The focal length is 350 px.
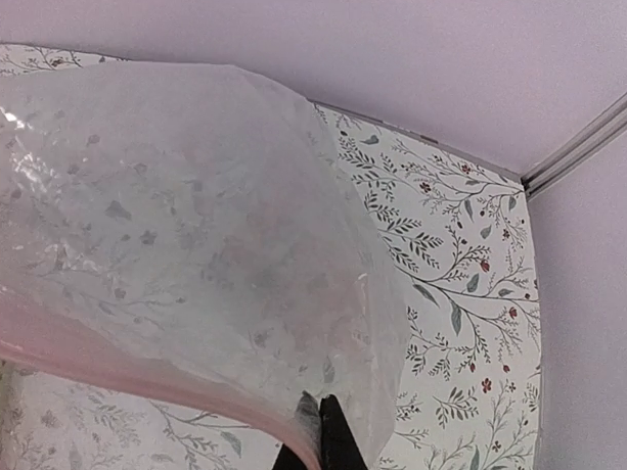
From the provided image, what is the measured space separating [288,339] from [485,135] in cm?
40.1

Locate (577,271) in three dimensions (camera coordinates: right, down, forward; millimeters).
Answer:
(381, 54, 403)

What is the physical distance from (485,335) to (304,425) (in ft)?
1.199

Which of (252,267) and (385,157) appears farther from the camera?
(385,157)

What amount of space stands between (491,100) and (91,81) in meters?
0.520

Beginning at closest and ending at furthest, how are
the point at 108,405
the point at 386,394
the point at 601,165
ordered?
the point at 108,405
the point at 386,394
the point at 601,165

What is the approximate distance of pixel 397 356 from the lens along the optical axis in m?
0.329

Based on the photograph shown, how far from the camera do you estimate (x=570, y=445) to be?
314 mm

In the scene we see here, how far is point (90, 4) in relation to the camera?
31.2 centimetres

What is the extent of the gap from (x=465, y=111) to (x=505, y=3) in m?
0.174

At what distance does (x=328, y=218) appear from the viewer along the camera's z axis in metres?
0.365

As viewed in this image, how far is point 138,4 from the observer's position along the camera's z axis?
32.1cm

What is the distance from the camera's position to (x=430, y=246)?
393 mm

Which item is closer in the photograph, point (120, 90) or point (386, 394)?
point (386, 394)

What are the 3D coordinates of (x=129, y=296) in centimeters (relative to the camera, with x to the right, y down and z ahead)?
(-16.4, 5.6, 27.9)

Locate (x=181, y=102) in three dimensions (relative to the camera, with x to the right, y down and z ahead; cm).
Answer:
(-15.5, -15.5, 37.1)

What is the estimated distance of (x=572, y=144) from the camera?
0.423 metres

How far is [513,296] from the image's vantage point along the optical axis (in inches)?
15.84

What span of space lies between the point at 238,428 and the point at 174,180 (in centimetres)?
24.5

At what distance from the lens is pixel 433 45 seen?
347 millimetres

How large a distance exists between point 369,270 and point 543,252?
320mm

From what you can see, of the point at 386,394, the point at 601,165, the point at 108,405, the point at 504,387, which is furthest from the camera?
the point at 601,165
